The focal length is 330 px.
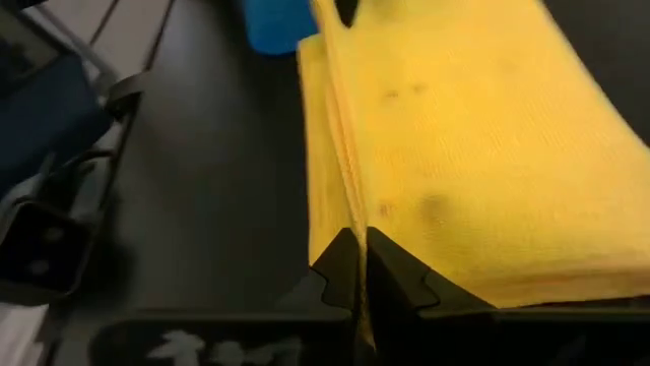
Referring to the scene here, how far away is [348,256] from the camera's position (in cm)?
8.2

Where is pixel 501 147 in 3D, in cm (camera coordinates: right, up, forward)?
(7.7, 1.7, 14.6)

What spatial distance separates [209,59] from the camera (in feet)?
0.818

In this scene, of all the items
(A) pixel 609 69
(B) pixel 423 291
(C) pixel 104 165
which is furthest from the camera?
(C) pixel 104 165

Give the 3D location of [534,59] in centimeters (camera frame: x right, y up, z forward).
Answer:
(10.5, 6.4, 16.5)

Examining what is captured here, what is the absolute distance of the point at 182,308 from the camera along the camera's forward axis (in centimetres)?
15.9

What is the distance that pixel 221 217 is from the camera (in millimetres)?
179

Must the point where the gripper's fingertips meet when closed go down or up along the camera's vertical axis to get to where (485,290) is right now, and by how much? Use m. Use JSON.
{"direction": "down", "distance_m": 0.021}

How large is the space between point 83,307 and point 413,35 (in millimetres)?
236

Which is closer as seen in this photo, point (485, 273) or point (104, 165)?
point (485, 273)

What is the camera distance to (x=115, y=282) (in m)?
0.175

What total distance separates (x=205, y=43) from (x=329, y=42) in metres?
0.115

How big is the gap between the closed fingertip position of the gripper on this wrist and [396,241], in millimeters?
35

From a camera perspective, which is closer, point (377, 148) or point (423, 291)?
point (423, 291)

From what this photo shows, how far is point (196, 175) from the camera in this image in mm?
198

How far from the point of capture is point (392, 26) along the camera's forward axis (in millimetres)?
200

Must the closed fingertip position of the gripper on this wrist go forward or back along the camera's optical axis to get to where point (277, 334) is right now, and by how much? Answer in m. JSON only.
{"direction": "back", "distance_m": 0.073}

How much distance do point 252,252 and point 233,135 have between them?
8.0 centimetres

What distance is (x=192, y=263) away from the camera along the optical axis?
170 millimetres

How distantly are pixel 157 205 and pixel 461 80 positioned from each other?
18.3 centimetres

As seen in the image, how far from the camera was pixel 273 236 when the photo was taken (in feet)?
0.546

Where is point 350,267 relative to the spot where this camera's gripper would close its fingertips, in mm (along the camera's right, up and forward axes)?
(-5, -1, -33)

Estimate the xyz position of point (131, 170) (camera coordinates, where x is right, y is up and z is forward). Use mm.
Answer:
(-127, 10, 213)

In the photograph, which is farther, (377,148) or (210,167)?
(210,167)

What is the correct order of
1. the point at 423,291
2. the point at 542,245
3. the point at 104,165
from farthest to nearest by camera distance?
the point at 104,165, the point at 542,245, the point at 423,291

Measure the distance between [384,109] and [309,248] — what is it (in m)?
0.082

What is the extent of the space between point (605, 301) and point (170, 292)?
0.186 metres
